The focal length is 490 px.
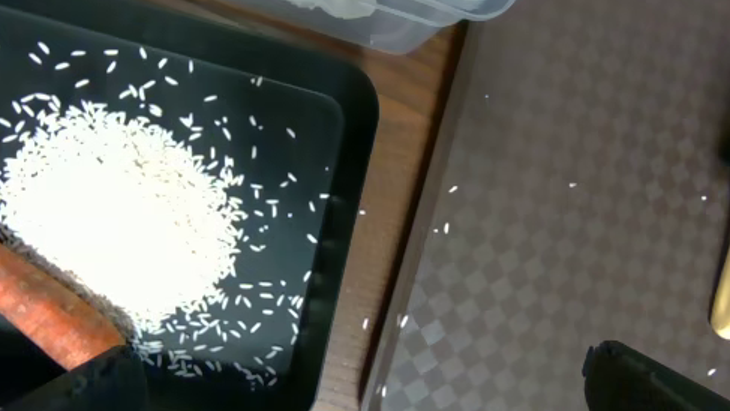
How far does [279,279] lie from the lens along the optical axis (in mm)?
269

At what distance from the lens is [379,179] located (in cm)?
28.4

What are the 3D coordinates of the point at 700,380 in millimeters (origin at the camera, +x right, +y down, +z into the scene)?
(229, 119, 332)

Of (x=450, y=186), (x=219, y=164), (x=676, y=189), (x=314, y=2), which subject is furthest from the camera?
(x=676, y=189)

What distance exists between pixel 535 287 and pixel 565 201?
0.057 m

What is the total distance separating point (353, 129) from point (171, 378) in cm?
16.4

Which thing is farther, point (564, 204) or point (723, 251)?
point (723, 251)

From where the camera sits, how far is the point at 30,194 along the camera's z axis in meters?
0.241

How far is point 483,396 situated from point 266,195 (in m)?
0.178

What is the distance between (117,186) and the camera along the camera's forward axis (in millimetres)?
250

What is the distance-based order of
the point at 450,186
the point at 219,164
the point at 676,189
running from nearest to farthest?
the point at 219,164
the point at 450,186
the point at 676,189

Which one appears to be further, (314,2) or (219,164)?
(219,164)

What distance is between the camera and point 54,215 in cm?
24.3

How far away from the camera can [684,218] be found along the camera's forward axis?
0.327 metres

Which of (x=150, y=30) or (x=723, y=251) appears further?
(x=723, y=251)

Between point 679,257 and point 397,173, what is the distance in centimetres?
20.4

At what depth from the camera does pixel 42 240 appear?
0.242 metres

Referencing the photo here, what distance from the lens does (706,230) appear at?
331 mm

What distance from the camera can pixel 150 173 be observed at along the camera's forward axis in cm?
25.3

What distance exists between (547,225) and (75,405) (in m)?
0.281

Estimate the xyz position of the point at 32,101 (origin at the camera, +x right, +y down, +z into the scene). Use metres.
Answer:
(-0.168, -0.053, 0.241)

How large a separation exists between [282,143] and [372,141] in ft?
0.174

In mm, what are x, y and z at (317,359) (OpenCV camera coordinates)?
(-25, 80, 254)
